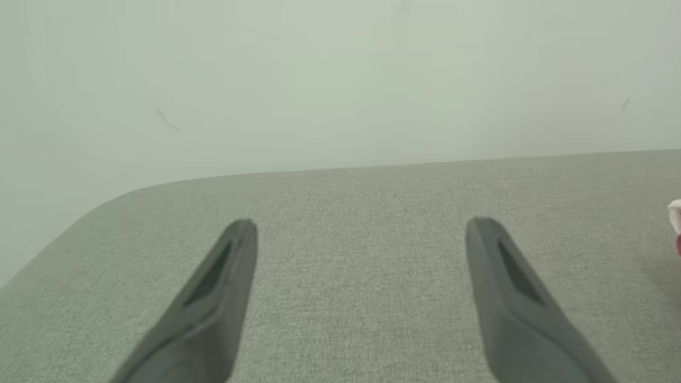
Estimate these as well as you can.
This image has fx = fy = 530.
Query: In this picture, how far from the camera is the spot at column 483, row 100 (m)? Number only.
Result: 0.656
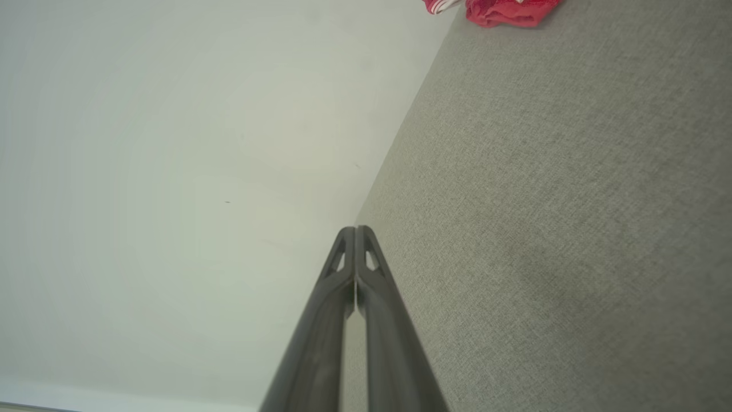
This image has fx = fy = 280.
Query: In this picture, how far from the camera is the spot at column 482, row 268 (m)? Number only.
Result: 0.190
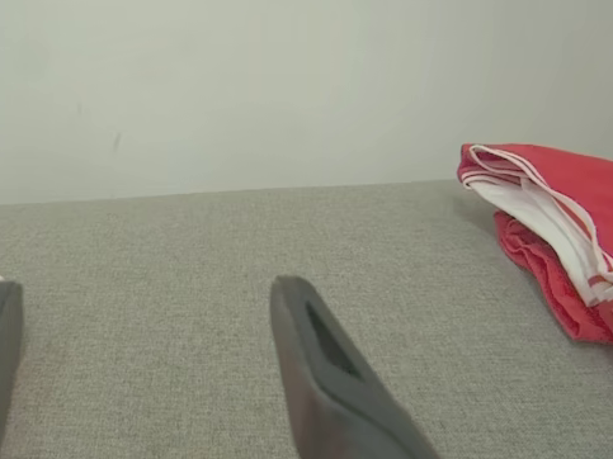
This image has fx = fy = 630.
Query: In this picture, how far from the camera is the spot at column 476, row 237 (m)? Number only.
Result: 0.395
